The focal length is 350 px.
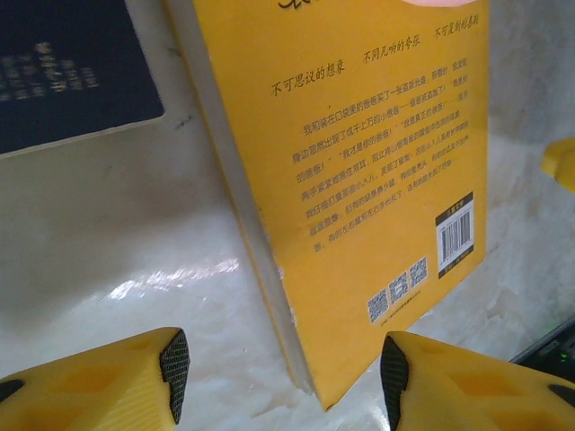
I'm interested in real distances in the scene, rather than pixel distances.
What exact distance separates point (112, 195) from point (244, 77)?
0.052 meters

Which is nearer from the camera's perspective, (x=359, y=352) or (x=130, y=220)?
(x=130, y=220)

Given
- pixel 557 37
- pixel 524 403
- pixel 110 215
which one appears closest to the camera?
pixel 524 403

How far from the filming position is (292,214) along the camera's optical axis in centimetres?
12.2

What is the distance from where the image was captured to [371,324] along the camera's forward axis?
0.541ft

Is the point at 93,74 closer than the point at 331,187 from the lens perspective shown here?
Yes

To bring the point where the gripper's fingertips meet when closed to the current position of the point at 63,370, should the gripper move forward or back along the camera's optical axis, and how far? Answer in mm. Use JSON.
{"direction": "back", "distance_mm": 25}

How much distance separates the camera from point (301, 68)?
0.111 m

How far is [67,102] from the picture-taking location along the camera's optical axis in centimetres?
7.9

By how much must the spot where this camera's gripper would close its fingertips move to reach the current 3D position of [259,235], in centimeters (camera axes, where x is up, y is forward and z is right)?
(2.8, 2.9, -0.9)

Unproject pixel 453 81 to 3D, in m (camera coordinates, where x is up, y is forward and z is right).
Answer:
(0.061, 0.155, 0.076)

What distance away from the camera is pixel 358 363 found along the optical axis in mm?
165

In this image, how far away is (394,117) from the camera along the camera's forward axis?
0.459 feet

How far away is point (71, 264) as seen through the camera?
0.339 ft

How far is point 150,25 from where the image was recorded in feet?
0.323

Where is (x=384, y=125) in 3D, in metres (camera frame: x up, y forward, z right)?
(0.036, 0.138, 0.040)

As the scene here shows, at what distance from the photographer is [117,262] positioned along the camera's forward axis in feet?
0.362

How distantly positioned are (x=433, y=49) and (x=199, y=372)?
160mm

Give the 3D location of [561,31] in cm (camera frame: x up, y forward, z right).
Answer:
(12.0, 22.5, 18.0)

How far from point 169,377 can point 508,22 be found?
23.6 centimetres

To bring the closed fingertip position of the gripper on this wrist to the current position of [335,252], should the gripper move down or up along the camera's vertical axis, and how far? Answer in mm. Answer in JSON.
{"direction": "up", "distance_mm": 21}

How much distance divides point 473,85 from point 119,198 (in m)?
0.160

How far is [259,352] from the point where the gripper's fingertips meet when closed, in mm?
64

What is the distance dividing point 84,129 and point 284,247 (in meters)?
0.070

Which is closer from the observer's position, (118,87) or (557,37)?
(118,87)

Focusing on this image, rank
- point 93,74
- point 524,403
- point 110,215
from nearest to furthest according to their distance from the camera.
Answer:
point 524,403, point 93,74, point 110,215

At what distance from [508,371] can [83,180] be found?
113 mm
